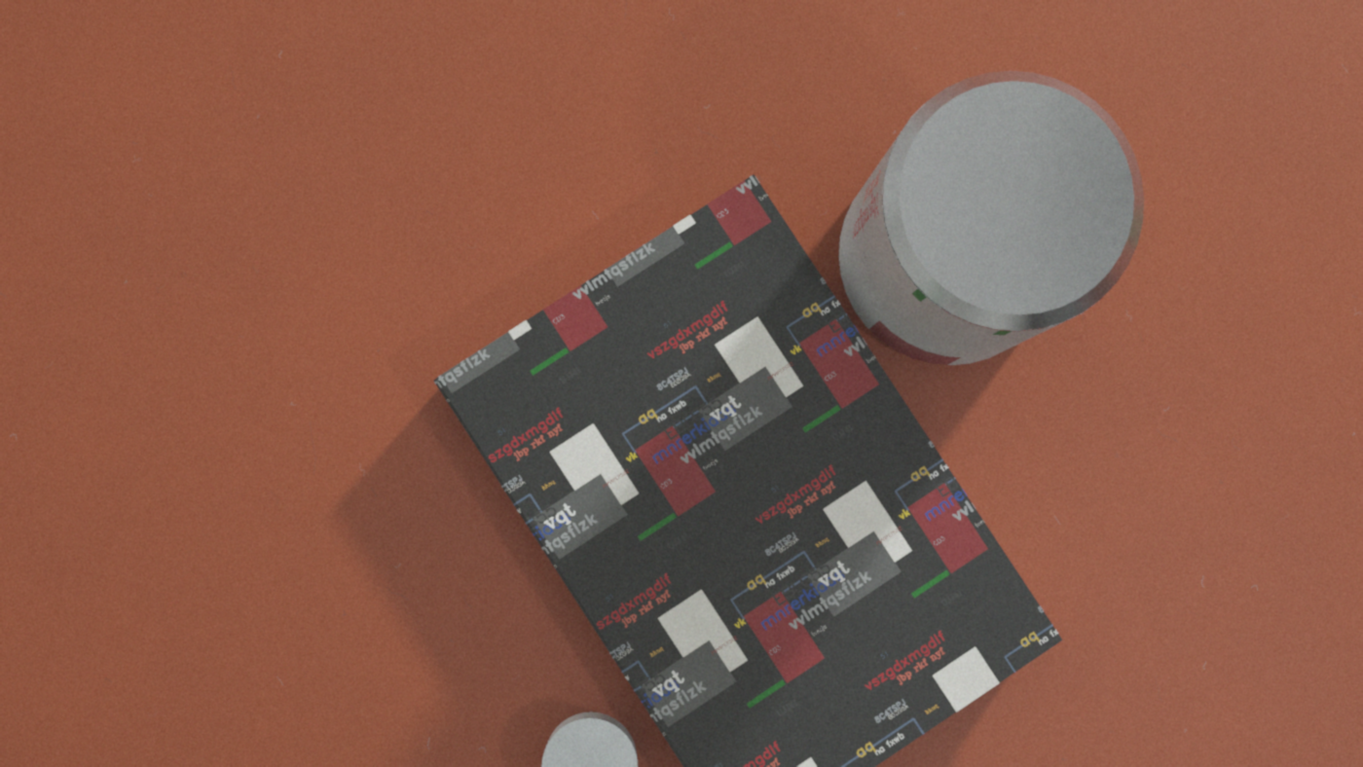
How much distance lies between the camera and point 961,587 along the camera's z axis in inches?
22.83

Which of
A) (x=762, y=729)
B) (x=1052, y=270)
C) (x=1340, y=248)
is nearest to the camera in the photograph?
(x=1052, y=270)

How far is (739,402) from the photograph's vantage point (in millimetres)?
582

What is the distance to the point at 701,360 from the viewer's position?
58.3cm

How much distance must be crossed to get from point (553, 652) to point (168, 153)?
0.693 feet

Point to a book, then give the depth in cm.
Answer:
[747,501], 58.0 cm

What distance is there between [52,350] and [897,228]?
288 mm

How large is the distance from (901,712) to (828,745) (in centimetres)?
2.5

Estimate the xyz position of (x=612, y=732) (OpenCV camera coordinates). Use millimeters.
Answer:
(-22, 111, 576)

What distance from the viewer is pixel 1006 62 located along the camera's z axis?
620 mm

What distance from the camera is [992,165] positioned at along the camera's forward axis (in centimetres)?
50.5

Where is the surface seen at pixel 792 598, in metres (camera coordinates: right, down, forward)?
(0.035, 0.069, 0.578)

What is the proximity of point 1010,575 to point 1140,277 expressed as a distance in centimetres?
11.6

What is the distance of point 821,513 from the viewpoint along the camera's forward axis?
22.84 inches

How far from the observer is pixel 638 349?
22.94 inches

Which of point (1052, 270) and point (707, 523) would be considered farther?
point (707, 523)

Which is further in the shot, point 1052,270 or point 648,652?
point 648,652

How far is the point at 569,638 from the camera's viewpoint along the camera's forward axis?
1.965 feet
